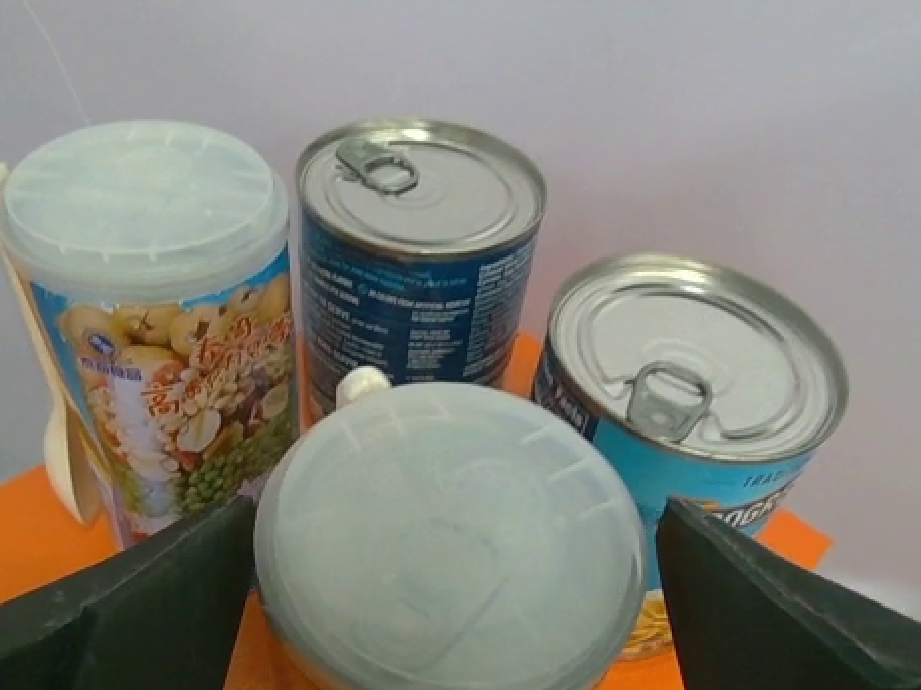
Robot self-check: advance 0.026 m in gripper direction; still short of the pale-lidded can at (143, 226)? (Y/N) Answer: Y
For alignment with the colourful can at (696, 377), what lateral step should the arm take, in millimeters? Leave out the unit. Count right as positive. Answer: +67
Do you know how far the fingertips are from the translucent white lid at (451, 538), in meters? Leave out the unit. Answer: 0.022
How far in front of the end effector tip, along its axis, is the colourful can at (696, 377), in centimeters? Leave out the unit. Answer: 6.5
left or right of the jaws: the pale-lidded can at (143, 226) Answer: left
